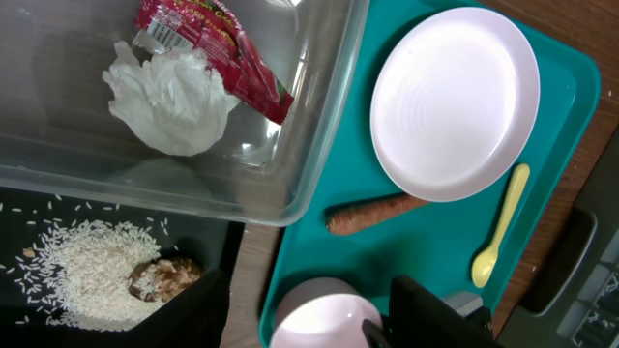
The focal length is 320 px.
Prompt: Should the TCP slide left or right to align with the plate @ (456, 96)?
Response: Going by the photo, right.

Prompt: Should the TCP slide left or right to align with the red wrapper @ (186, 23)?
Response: Going by the photo, left.

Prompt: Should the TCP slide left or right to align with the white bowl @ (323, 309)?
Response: Going by the photo, right.

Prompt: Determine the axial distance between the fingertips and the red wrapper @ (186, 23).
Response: It's 19.4 centimetres.

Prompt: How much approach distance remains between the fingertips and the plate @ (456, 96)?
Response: 25.5 centimetres or so.

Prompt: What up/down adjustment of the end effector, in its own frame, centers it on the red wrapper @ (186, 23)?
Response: The gripper should go 7.1 centimetres up.

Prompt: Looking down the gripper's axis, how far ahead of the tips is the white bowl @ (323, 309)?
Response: 18.2 centimetres ahead.

